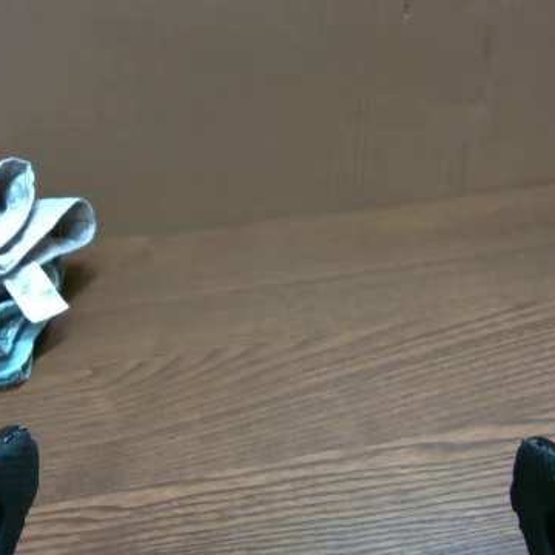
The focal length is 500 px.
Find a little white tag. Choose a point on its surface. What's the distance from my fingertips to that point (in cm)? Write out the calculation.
Where the fingertips would meet: at (274, 456), depth ~ 9.5 cm
Little white tag: at (28, 285), depth ~ 39.9 cm
Forward = object depth - fingertip depth = 39.9 - 9.5 = 30.4 cm
Right of the fingertips ~ -20.0 cm
Down from the fingertips ~ -2.9 cm
Total distance = sqrt(forward**2 + right**2 + down**2) = sqrt(30.4**2 + (-20.0)**2 + (-2.9)**2) = 36.5 cm
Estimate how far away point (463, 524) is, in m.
0.259
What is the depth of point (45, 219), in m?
0.438
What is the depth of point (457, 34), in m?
0.545
